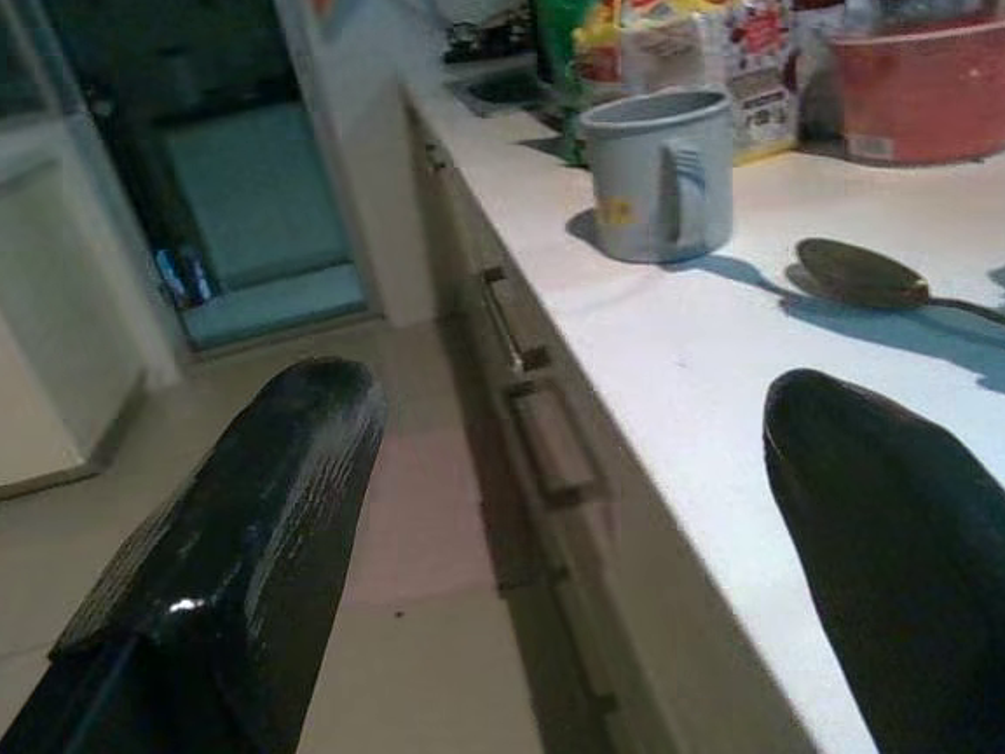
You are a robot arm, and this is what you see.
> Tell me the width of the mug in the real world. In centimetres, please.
Approximately 7.7 centimeters.
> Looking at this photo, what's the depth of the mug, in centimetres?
The mug sits about 37.0 centimeters away.
